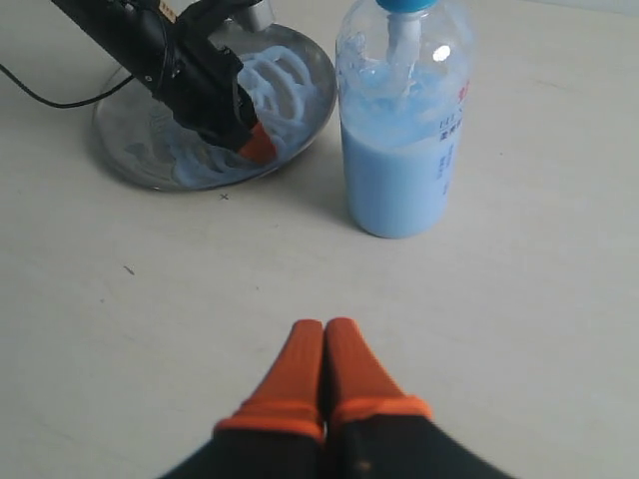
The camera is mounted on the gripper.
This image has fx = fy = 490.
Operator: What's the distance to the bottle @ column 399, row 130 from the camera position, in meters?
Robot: 0.313 m.
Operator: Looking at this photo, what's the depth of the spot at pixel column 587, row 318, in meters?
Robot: It's roughly 0.362 m from the lens.
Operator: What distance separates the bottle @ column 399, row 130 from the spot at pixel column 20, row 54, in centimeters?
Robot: approx 55.8 cm
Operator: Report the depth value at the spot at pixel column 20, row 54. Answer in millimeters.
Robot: I'd say 632 mm.
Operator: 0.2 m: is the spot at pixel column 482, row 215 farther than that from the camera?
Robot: Yes
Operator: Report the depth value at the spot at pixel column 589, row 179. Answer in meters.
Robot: I'd say 0.430 m.
